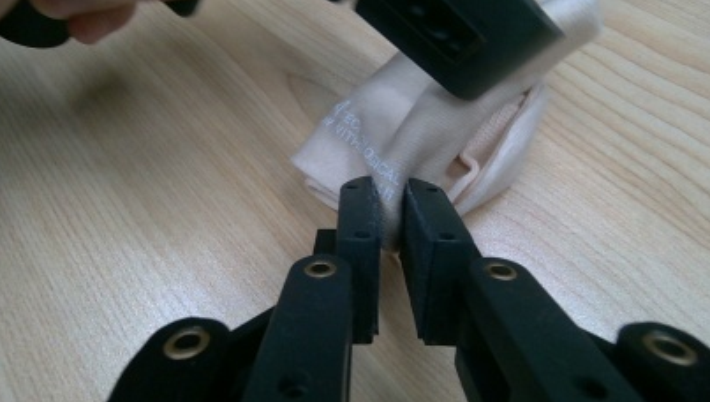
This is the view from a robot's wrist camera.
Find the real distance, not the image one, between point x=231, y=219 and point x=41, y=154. 81 mm
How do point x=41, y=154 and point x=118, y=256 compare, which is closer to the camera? point x=118, y=256
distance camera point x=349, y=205 84 mm
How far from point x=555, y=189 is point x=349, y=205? 76 mm
